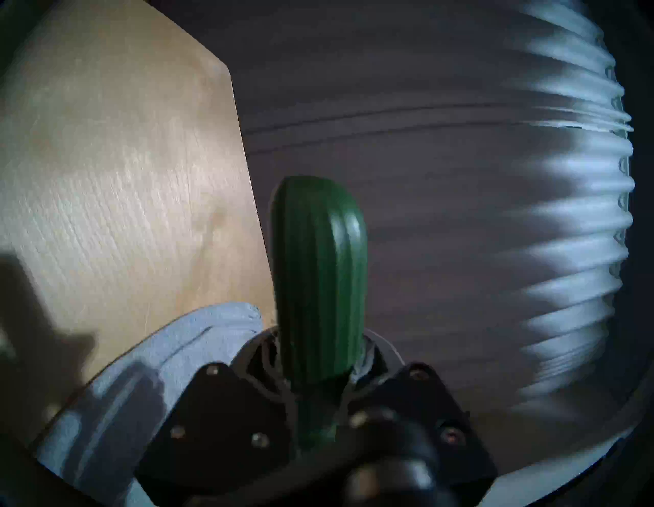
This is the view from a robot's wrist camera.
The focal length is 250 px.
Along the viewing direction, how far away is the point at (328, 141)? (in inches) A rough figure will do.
Roughly 40 inches from the viewpoint.
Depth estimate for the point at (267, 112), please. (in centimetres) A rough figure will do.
98 centimetres, roughly.
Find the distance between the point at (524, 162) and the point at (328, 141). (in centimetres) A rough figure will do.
Best guess: 94 centimetres.
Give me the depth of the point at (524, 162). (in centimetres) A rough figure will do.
It's about 104 centimetres away.
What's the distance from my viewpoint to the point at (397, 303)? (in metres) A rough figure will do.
1.27 metres.
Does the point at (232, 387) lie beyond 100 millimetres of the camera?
nope
